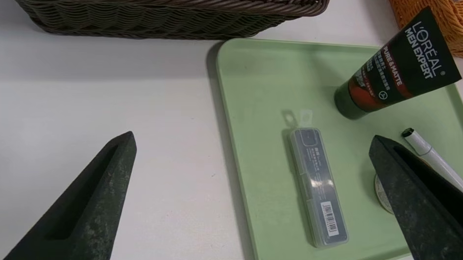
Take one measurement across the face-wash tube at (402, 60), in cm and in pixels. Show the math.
Real size ≈ 12.2 cm
Edges: (336, 90), (445, 42)
Size in the image = √((445 − 336)² + (90 − 42)²) = 119 px
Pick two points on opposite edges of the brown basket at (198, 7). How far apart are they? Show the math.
Real size ≈ 26.3 cm
Edges: (21, 7), (326, 7)
Size in the image = 326 − 21 = 305 px
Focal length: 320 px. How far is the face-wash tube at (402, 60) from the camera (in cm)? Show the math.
Distance from the camera = focal length × real size / size in the image = 320 × 12.2 / 119 = 32.8 cm
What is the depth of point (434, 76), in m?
0.290
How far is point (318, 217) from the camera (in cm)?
31.3
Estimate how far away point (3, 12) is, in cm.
28.5
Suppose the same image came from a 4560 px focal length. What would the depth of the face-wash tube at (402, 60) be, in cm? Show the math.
Distance from the camera = focal length × real size / size in the image = 4560 × 12.2 / 119 = 467.5 cm
